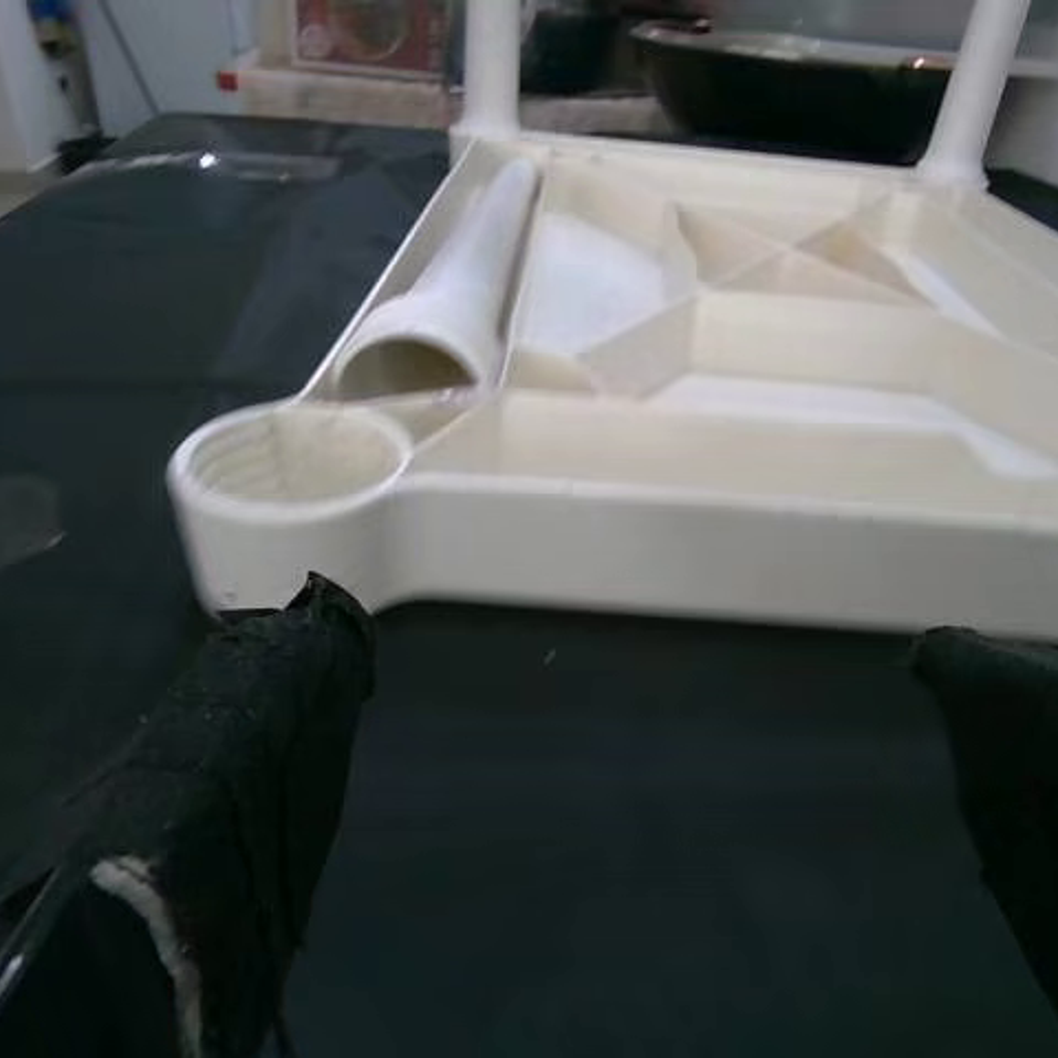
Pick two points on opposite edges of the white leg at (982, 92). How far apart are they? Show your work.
Real size ≈ 3.7 cm
Opposite edges: (948, 84), (1002, 97)
Apparent size = √((1002 - 948)² + (97 - 84)²) = 56 px
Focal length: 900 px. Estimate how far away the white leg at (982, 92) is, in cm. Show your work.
Depth = focal length · real size / apparent size = 900 · 3.7 / 56 = 59.5 cm
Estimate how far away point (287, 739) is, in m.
0.076
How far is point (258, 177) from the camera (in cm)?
61.9
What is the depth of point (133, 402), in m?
0.326
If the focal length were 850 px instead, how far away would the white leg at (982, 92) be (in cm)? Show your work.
Depth = focal length · real size / apparent size = 850 · 3.7 / 56 = 56.2 cm
